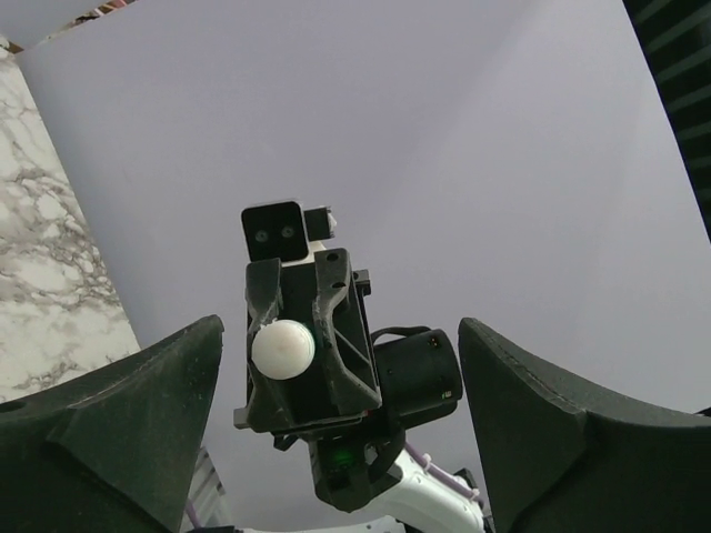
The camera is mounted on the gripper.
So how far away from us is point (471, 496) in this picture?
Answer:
About 47.9 centimeters.
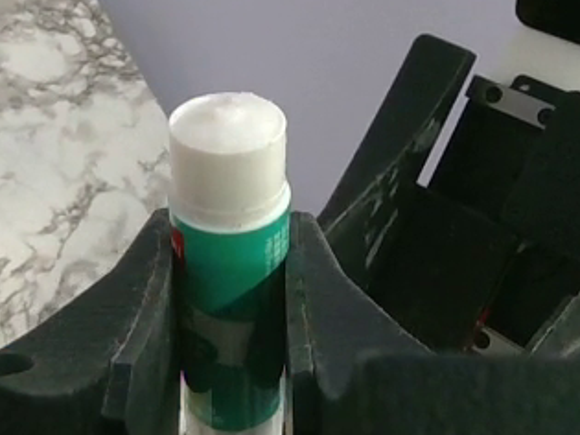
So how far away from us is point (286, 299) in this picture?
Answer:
About 9.8 centimeters.
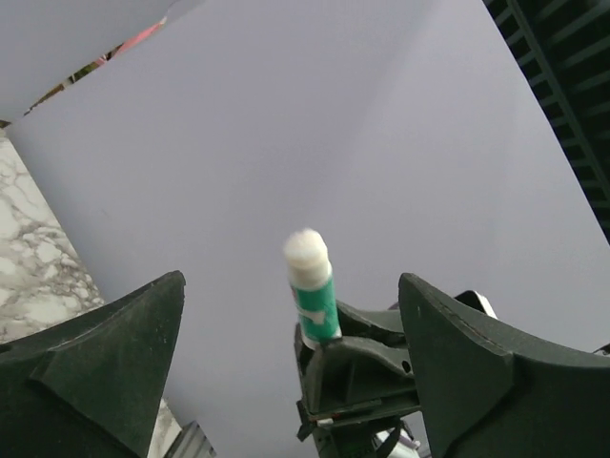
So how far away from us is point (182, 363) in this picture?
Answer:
About 80.2 centimeters.
